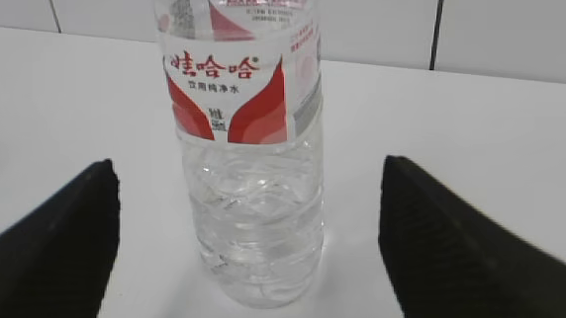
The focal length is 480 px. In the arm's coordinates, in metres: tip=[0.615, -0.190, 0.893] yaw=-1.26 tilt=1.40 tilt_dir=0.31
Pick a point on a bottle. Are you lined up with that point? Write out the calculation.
Bottle: at (244, 167)
Spot straight below the gripper: below the picture
Error right in the picture ≈ -0.001 m
Error up in the picture ≈ 0.057 m
Picture right, in the arm's axes = (cos(yaw), sin(yaw)) = (cos(-1.26), sin(-1.26)) = (0.306, -0.952)
Picture up, in the arm's axes = (-sin(yaw), cos(yaw)) = (0.952, 0.306)
Move = error right × picture right + error up × picture up = -0.001 × (0.306, -0.952) + 0.057 × (0.952, 0.306) = (0.054, 0.018) m
Target = tip + move = (0.615, -0.190) + (0.054, 0.018) = (0.669, -0.172) m
Distance to move = √(0.054² + 0.018²) = 0.057 m
Lined up (within 0.02 m)? 0.057 ≥ 0.02, so no
